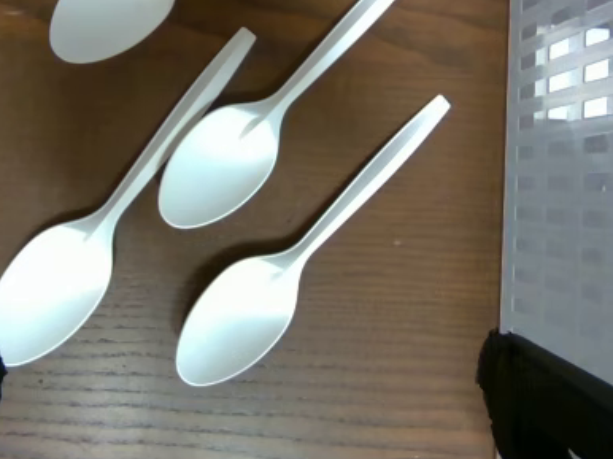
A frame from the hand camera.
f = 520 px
1. Is the pointing axis of your fingers within 0.041 m of the spoon @ column 219, row 169?
yes
2. How far is it from the fingertips to the thin white utensil handle @ column 381, row 167? Tell me briefly.
0.16 m away.
3. What is the remaining forward travel for the fingers to reach the spoon @ column 219, row 169? Answer in a sentence.
That'd be 0.12 m.
